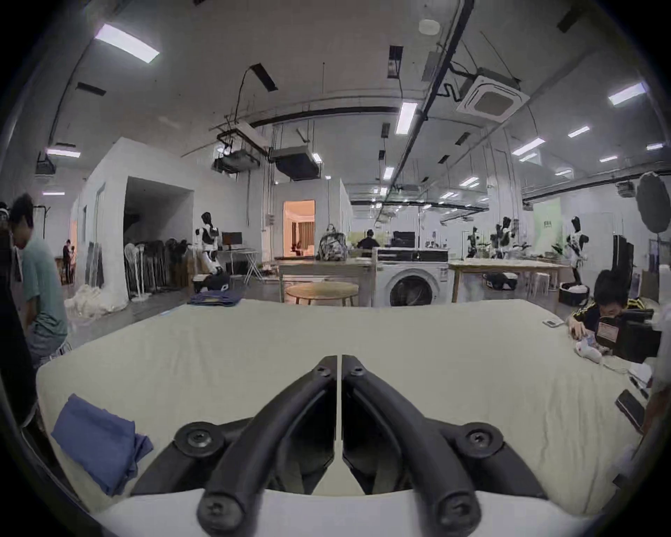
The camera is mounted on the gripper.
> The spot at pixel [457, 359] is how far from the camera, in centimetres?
46.3 centimetres
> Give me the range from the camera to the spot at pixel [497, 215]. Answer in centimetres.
489.4 centimetres
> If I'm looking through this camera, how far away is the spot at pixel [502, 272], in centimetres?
132.1 centimetres
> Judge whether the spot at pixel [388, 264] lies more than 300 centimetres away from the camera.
Nope
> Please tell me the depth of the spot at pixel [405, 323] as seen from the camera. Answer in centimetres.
76.1 centimetres
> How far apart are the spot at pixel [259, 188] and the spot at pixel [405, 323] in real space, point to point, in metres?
6.229 metres
